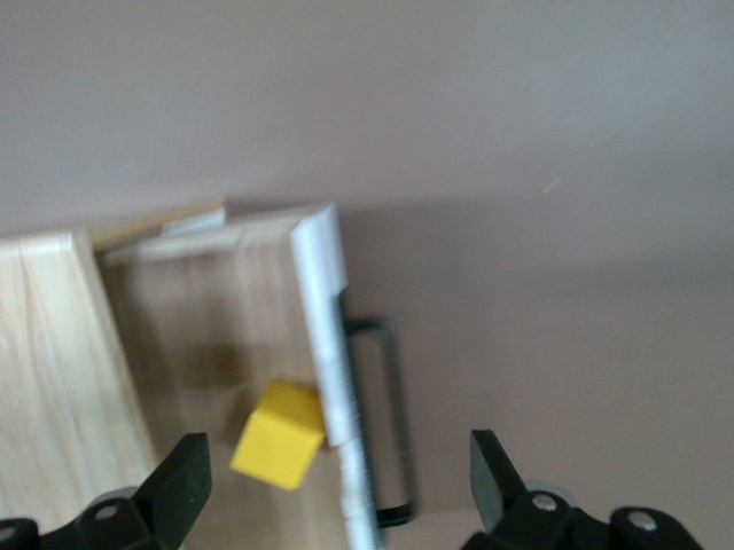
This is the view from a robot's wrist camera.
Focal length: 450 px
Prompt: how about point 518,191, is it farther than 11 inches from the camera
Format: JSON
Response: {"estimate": true}

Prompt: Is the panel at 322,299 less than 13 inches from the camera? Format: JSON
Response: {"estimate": true}

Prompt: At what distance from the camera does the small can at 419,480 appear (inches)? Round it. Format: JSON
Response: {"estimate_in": null}

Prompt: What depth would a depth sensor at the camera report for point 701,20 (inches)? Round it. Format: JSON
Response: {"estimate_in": 14}

